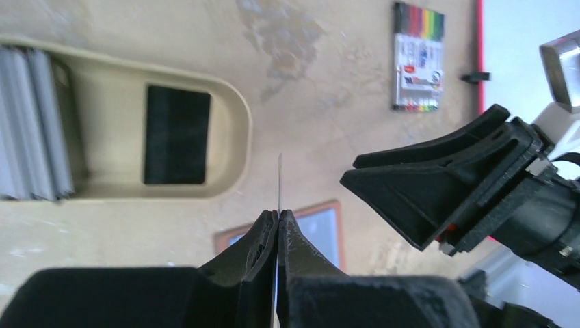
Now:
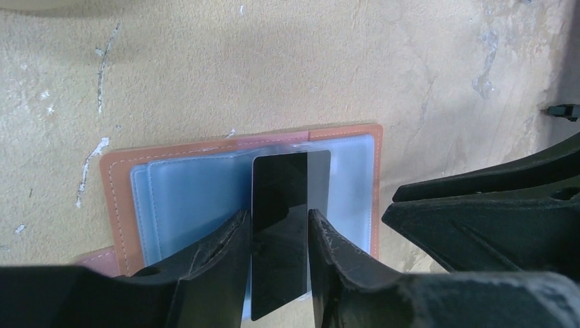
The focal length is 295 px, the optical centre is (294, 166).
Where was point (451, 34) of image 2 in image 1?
[381, 144]
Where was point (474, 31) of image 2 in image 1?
[396, 138]
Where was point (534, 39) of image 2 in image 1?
[441, 129]
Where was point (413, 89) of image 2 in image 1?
hidden
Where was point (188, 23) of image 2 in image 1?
[251, 177]
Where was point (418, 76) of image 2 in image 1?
hidden
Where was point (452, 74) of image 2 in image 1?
hidden
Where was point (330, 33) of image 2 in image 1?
[312, 163]
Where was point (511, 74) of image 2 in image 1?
hidden
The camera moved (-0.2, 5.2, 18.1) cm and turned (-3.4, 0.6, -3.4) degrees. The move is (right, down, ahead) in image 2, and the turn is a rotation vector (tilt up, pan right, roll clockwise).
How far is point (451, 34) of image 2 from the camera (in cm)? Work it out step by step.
Same point in image 1: (381, 144)
Lens distortion: small
Without the rotation = (381, 144) rotated by (3.4, -0.6, 3.4) degrees = (380, 132)
Shift in y = 132 - 34 = 98 px
Pixels from centre = 132 - 166 = -34 px
Depth = (focal length · move down - pixels from centre · move ahead) / shift = (295 · 5.2 - (-34) · 18.1) / 98 = (1534 - (-615.4)) / 98 = 2149.4 / 98 = 21.9 cm
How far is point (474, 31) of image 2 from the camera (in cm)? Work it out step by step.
Same point in image 1: (396, 138)
Lens distortion: small
Without the rotation = (396, 138) rotated by (3.4, -0.6, 3.4) degrees = (395, 126)
Shift in y = 126 - 31 = 95 px
Pixels from centre = 126 - 166 = -40 px
Depth = (focal length · move down - pixels from centre · move ahead) / shift = (295 · 5.2 - (-40) · 18.1) / 95 = (1534 - (-724)) / 95 = 2258 / 95 = 23.8 cm
